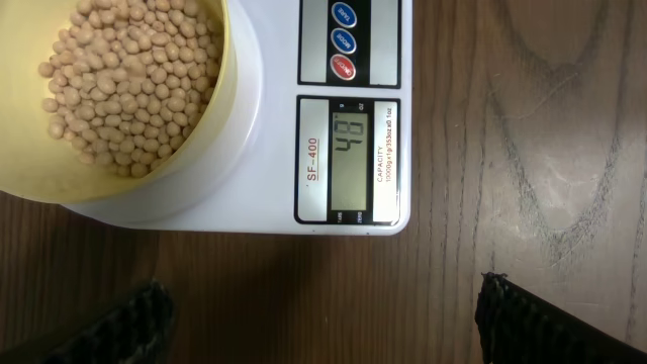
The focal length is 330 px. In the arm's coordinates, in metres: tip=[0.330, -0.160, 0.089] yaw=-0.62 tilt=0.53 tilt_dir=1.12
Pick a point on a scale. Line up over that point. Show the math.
Scale: at (301, 171)
Going straight down, the gripper lands at: (340, 251)
Offset right in the image ≈ -0.020 m
Offset up in the image ≈ 0.045 m
Image right, in the arm's axes = (cos(yaw), sin(yaw)) = (cos(-0.62), sin(-0.62)) = (0.814, -0.581)
Image up, in the arm's axes = (-sin(yaw), cos(yaw)) = (0.581, 0.814)
Move = offset right × image right + offset up × image up = -0.020 × (0.814, -0.581) + 0.045 × (0.581, 0.814) = (0.010, 0.048) m
Target = tip + move = (0.330, -0.160) + (0.010, 0.048) = (0.340, -0.112) m
Length of the move = √(0.010² + 0.048²) = 0.049 m
Already lined up (within 0.02 m)? 0.049 ≥ 0.02, so no
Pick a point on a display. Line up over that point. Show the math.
Display: at (349, 122)
Going straight down, the gripper lands at: (340, 251)
Offset right in the image ≈ 0.005 m
Offset up in the image ≈ 0.071 m
Image right, in the arm's axes = (cos(yaw), sin(yaw)) = (cos(-0.62), sin(-0.62)) = (0.814, -0.581)
Image up, in the arm's axes = (-sin(yaw), cos(yaw)) = (0.581, 0.814)
Move = offset right × image right + offset up × image up = 0.005 × (0.814, -0.581) + 0.071 × (0.581, 0.814) = (0.045, 0.055) m
Target = tip + move = (0.330, -0.160) + (0.045, 0.055) = (0.375, -0.105) m
Length of the move = √(0.045² + 0.055²) = 0.071 m
Already lined up (within 0.02 m)? 0.071 ≥ 0.02, so no
